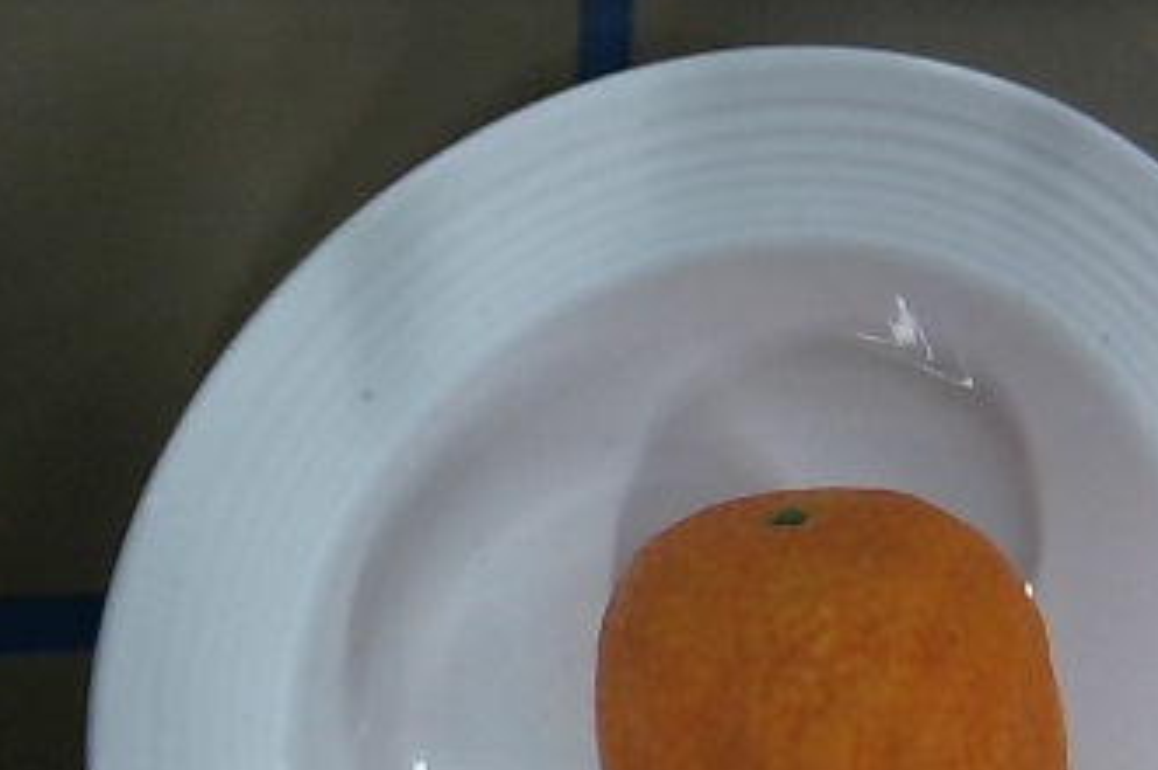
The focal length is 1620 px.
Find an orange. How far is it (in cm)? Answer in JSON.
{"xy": [827, 677], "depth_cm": 25.1}
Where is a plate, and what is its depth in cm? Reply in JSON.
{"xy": [701, 281], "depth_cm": 28.4}
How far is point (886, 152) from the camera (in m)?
0.278
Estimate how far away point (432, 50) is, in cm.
29.1
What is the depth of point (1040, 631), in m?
0.268
